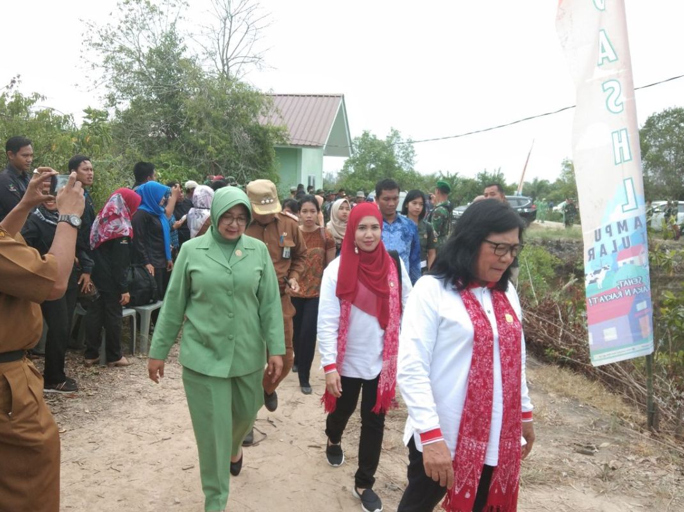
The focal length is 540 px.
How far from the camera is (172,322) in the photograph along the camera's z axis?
3033 mm

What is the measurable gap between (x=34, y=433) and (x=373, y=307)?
1909 millimetres

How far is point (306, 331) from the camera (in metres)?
5.23

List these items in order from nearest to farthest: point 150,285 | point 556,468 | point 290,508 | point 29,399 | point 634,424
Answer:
1. point 29,399
2. point 290,508
3. point 556,468
4. point 634,424
5. point 150,285

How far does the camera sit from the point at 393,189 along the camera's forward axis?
4925mm

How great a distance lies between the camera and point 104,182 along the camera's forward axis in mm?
6986

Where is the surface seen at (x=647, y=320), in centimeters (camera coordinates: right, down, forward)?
(234, 50, 413)

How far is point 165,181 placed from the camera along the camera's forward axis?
12.5 m

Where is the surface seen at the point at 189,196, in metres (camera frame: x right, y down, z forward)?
(-2.42, -0.95, 8.57)

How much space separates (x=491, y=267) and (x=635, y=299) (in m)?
2.45

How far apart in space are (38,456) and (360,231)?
2030 millimetres

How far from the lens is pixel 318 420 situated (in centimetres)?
470

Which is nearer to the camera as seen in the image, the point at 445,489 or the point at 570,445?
the point at 445,489

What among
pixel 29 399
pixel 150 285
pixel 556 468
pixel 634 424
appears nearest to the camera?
pixel 29 399

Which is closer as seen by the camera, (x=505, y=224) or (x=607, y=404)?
(x=505, y=224)

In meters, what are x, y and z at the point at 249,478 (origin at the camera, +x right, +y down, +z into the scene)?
(-0.62, 1.50, 3.63)

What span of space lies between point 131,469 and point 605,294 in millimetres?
3676

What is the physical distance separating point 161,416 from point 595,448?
3559 millimetres

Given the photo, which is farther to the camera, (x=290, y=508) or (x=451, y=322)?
(x=290, y=508)

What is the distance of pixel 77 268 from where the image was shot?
16.4 feet

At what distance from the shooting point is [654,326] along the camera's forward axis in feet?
17.7

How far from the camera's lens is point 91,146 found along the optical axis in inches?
281

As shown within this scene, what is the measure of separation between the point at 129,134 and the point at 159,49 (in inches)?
116
